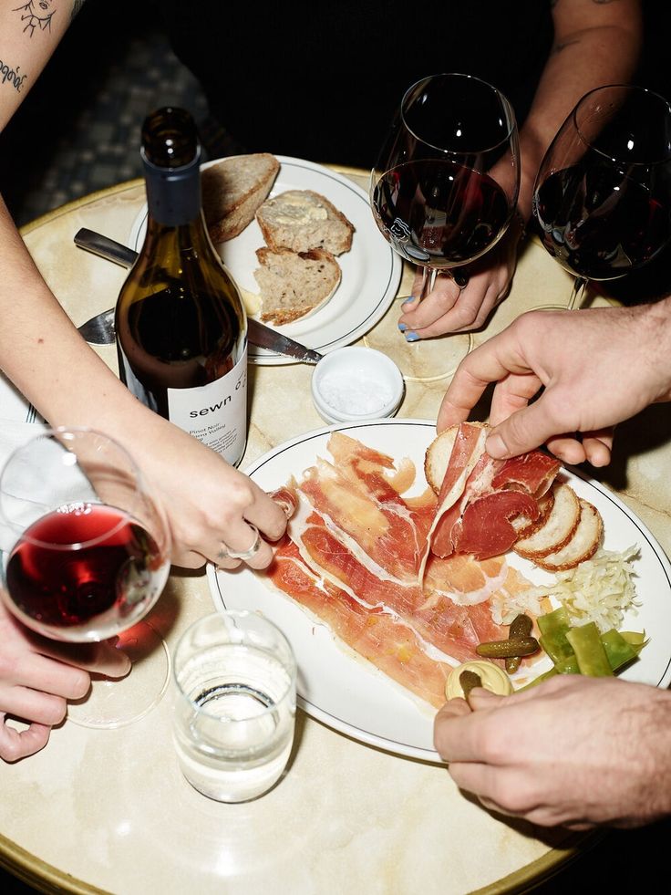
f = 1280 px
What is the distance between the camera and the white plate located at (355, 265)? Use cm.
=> Looks like 94.2 cm.
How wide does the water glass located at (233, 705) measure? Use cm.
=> My estimate is 6.5 cm.
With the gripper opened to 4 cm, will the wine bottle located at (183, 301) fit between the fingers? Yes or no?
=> no
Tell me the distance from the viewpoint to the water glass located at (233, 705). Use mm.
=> It's roughly 724 mm from the lens.
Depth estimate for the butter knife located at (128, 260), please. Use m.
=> 0.902 m, roughly.
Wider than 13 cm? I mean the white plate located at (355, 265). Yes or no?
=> yes
